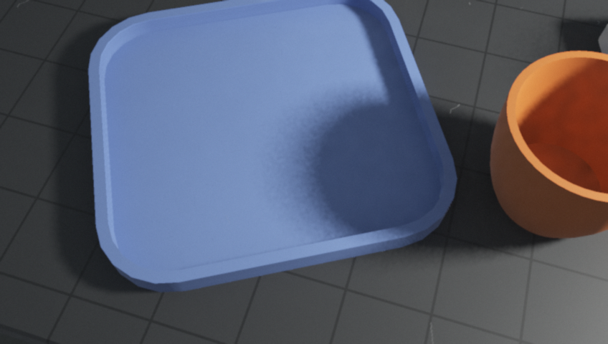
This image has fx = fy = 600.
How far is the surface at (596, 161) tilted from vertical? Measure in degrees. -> 21 degrees.
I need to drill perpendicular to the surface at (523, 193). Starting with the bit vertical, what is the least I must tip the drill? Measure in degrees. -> 85 degrees.
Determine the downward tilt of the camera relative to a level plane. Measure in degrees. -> 61 degrees.
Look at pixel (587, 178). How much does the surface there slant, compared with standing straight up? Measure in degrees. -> 90 degrees.
